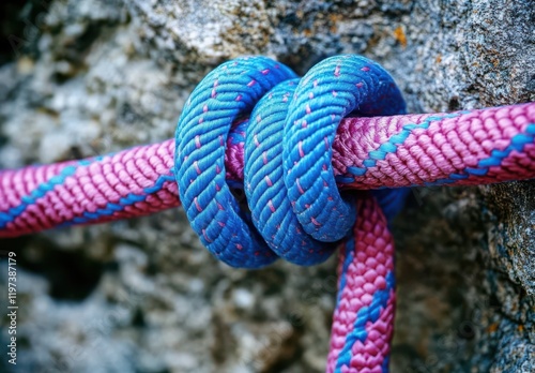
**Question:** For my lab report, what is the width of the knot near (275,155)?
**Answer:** 3.5 centimeters

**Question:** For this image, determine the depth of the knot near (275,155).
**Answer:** 12.9 centimeters

